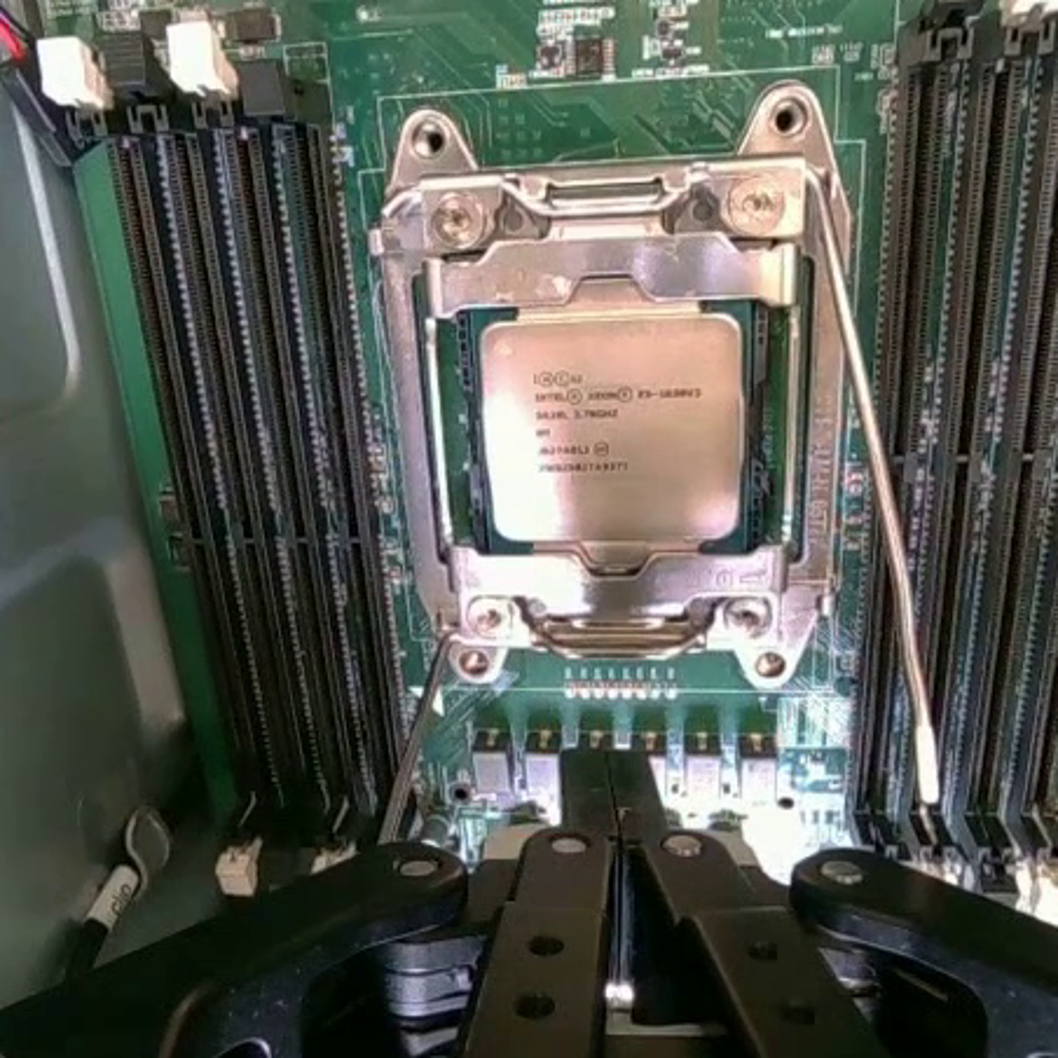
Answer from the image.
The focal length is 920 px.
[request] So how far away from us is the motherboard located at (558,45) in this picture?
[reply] 14.3 cm, roughly.
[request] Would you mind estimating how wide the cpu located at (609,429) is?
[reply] 4.4 cm, roughly.
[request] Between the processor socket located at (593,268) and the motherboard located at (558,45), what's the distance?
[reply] I get 3.4 cm.
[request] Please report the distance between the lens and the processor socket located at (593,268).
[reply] 14.7 cm, roughly.
